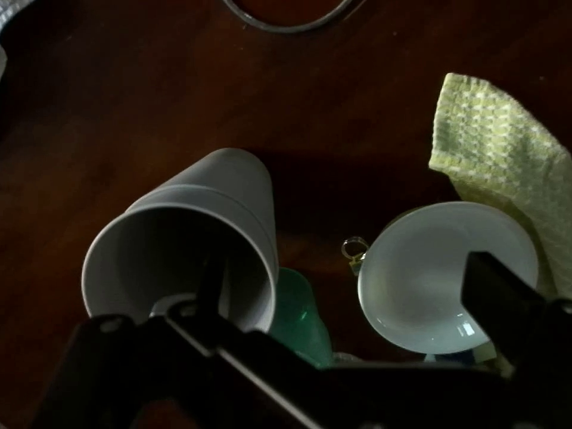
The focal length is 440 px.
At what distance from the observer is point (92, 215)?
1.288 ft

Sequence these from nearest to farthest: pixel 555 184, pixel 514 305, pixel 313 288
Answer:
pixel 514 305
pixel 555 184
pixel 313 288

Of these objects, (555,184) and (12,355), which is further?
(12,355)

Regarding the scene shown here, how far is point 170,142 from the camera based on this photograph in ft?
1.216

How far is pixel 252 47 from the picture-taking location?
1.137 ft

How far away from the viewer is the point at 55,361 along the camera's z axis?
44.4cm

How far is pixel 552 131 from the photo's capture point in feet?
1.202

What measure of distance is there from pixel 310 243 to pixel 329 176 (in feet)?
0.212

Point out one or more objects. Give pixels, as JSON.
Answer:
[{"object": "white cup", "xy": [173, 241]}]

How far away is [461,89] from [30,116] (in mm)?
357

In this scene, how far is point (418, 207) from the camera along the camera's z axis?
38.0 cm

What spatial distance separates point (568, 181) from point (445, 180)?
86 millimetres

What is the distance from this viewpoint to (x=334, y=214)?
15.37 inches

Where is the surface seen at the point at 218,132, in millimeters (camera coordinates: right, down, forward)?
(-57, -69, 368)

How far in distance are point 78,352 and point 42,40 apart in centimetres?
33.9

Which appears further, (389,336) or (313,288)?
(313,288)

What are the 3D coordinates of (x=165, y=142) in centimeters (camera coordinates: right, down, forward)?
(-10.4, -6.2, 37.1)

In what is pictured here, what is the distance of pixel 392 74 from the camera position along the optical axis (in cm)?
35.3
